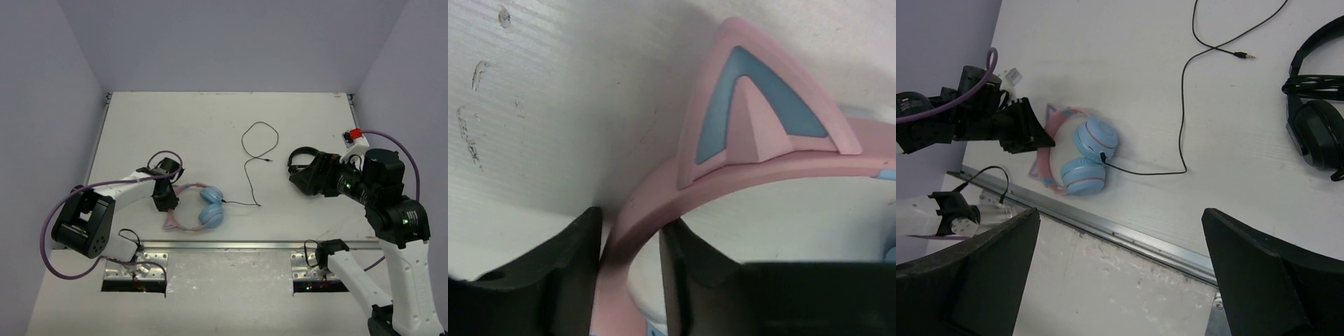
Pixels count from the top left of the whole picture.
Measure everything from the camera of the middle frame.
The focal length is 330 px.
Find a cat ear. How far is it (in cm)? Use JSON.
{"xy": [751, 113], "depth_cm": 8.9}
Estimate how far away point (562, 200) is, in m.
0.144
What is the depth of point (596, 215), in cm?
13.0
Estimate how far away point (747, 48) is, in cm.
8.2
